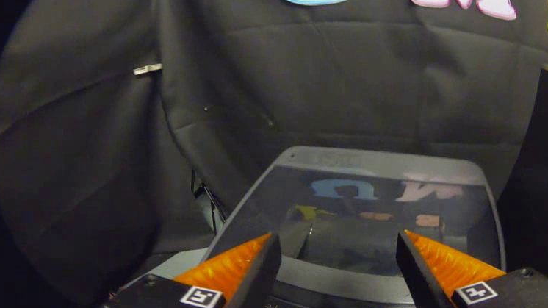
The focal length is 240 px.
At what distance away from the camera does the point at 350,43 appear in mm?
571

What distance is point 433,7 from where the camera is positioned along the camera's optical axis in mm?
421

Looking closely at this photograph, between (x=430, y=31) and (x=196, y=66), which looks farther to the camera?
(x=196, y=66)

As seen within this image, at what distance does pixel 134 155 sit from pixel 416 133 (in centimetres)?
100.1

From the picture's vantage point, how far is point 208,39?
717 mm

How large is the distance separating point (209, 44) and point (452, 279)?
87.1cm

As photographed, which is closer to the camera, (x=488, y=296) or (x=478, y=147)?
(x=488, y=296)

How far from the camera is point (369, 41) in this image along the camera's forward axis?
1.797 ft

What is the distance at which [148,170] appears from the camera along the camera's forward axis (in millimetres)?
891

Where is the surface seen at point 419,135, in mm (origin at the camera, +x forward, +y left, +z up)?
(626, -431, 62)

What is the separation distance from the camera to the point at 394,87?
587 mm

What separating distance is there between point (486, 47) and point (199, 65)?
0.932 metres

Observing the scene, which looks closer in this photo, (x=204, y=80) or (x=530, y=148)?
(x=530, y=148)

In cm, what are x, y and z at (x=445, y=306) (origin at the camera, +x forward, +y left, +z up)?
(5.6, -5.9, -7.1)

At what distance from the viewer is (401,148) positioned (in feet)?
2.197

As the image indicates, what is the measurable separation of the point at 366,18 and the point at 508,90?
0.502 m

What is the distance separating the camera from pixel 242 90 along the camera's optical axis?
2.547 feet

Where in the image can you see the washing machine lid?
(369,215)
